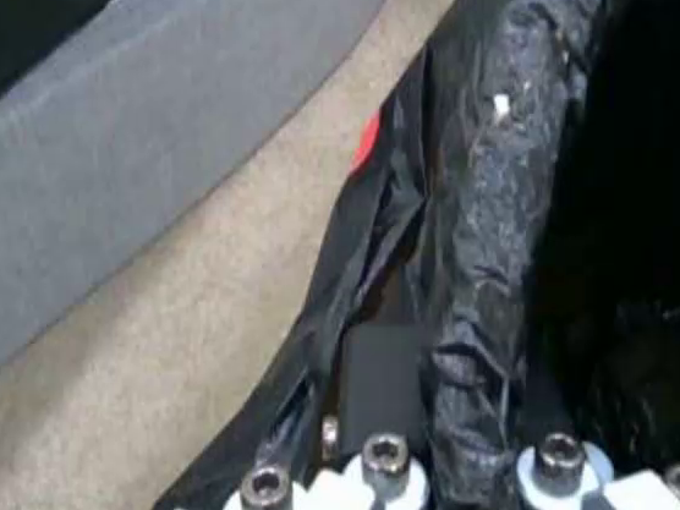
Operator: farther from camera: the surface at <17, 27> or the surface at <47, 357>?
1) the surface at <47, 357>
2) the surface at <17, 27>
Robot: 1
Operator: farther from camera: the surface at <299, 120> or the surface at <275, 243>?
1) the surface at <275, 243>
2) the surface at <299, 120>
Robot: 2
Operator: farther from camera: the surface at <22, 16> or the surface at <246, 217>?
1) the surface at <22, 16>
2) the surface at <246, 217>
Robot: 2
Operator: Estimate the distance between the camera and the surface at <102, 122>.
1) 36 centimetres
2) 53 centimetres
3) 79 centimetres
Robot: 2
